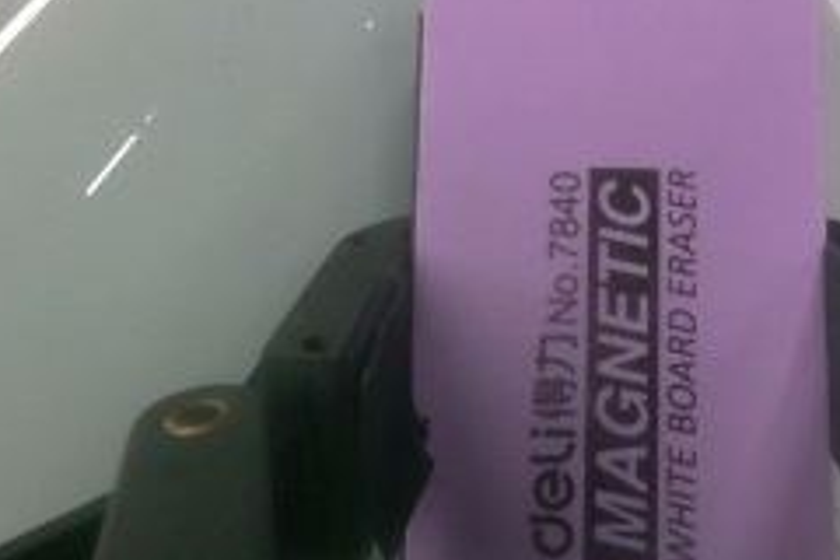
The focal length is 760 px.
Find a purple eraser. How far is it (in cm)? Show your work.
Location: (621, 523)
Edge pixels: (418, 287), (820, 287)
Apparent span = 820 − 418 = 402 px
True span ≈ 4.4 cm
Depth = focal length × true span ÷ apparent span = 760 × 4.4 ÷ 402 = 8.3 cm
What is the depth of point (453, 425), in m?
0.080
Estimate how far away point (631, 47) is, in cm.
8.6
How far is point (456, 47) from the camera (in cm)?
8.6
